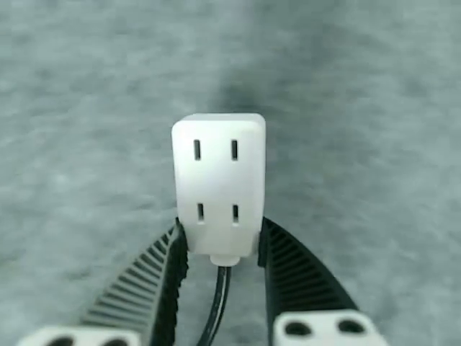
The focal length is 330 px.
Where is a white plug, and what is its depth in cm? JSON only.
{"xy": [218, 148], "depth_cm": 10.5}
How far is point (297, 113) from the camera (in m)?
0.14
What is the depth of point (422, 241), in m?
0.16
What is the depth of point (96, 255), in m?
0.15
